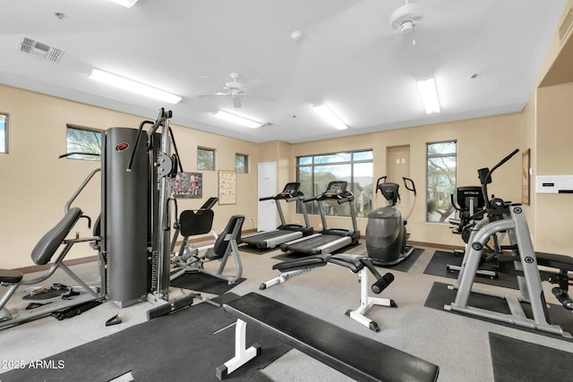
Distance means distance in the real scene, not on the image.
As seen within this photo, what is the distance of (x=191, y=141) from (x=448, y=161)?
20.6 feet

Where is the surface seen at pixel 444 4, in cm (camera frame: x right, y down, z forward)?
(146, -172, 231)

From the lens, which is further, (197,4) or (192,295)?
(192,295)

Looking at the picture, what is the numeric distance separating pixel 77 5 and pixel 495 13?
3952mm

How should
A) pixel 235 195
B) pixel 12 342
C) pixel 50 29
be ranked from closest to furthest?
pixel 12 342 → pixel 50 29 → pixel 235 195

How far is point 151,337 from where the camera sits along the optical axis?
2.24m

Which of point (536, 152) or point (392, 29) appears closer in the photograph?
point (392, 29)

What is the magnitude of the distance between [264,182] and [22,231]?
5.50 m

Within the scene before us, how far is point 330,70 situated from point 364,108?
180cm

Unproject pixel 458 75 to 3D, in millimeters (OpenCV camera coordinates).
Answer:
(2503, -1677, 3641)

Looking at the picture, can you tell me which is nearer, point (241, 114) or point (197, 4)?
point (197, 4)

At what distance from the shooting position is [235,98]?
13.0 feet

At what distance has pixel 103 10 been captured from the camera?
237 cm

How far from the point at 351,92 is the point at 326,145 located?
3.41 m

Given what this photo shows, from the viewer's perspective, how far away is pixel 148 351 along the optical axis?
6.73 ft

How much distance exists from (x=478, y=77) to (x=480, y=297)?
3.08 metres

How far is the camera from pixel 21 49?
2.98 m

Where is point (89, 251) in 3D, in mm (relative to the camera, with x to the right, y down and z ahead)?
(-3769, 1168, 4809)

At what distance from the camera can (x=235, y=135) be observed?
23.9 feet

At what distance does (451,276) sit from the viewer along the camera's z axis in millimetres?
3822

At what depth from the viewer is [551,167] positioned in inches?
138

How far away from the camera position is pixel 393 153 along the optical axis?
6.70 m

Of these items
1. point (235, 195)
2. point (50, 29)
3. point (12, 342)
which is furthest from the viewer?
point (235, 195)
